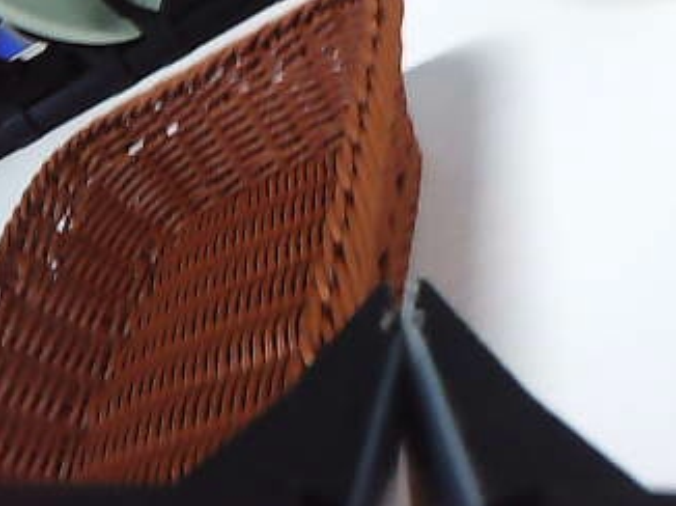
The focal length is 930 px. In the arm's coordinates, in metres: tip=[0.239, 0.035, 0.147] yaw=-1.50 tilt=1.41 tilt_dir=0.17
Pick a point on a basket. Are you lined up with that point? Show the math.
Basket: pixel (181, 276)
Spot straight below the gripper: below the image
Gap right in the image ≈ -0.171 m
Gap up in the image ≈ 0.213 m
Image right, in the arm's axes = (cos(yaw), sin(yaw)) = (cos(-1.50), sin(-1.50)) = (0.071, -0.997)
Image up, in the arm's axes = (-sin(yaw), cos(yaw)) = (0.997, 0.071)
Move = gap right · image right + gap up · image up = -0.171 · (0.071, -0.997) + 0.213 · (0.997, 0.071) = (0.200, 0.186) m
Goal = tip + move = (0.239, 0.035) + (0.200, 0.186) = (0.439, 0.221) m
Length of the move = √(0.200² + 0.186²) = 0.273 m
Lined up (within 0.02 m)? 0.273 ≥ 0.02, so no
